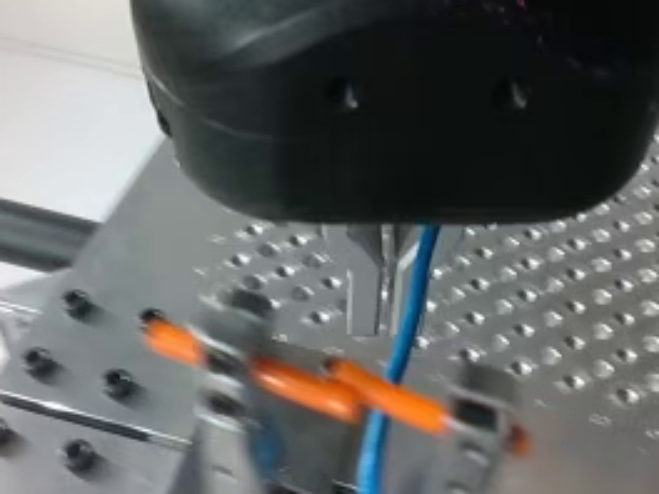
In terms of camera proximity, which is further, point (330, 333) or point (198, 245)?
point (198, 245)

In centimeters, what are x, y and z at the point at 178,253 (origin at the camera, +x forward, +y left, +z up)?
(32.1, 6.4, -0.3)

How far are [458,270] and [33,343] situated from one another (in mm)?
174

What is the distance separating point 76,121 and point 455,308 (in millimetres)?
1359

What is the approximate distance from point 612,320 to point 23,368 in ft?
0.76

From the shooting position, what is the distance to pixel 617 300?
32.3cm

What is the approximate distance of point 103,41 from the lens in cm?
161.4

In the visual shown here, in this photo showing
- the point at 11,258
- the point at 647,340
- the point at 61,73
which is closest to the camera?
the point at 647,340

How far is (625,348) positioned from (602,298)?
2.9 centimetres

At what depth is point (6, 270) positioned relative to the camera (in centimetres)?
127.4

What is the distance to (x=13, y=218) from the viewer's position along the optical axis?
367 mm

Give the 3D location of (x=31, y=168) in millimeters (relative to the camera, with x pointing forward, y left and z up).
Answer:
(1413, 552, 145)

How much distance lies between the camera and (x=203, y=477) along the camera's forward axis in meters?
0.24

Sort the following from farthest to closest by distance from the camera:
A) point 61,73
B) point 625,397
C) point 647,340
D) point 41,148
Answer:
1. point 61,73
2. point 41,148
3. point 647,340
4. point 625,397

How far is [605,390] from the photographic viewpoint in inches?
11.33

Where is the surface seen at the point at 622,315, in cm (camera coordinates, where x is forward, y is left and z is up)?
(31.8, -12.3, -2.9)

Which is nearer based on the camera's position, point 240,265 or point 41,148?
point 240,265

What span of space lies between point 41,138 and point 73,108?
0.367ft

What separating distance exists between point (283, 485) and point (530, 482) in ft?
0.28

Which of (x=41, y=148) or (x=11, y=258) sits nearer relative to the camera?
(x=11, y=258)

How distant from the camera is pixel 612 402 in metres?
0.28

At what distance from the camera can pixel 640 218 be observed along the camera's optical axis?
367mm

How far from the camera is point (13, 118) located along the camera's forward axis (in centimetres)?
151.2
